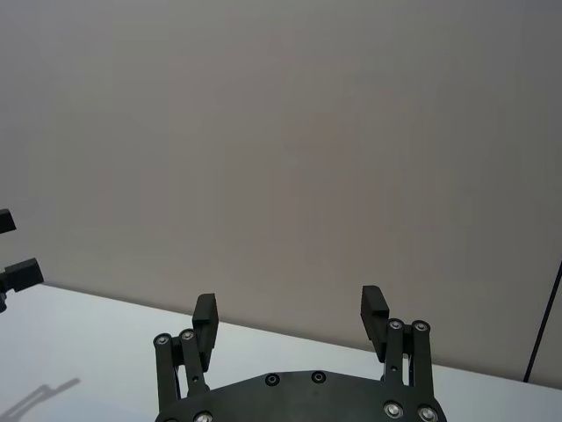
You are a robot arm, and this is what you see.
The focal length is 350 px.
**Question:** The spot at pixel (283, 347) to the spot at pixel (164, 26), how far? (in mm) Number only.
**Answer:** 407

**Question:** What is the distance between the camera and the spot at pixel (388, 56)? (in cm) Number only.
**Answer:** 32.5

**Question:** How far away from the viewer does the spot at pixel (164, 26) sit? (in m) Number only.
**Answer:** 0.375

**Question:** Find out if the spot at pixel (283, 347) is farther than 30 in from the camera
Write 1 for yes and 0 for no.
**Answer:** 0

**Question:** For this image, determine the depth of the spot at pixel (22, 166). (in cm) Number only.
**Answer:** 51.1

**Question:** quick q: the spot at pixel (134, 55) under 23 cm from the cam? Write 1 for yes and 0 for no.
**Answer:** 0

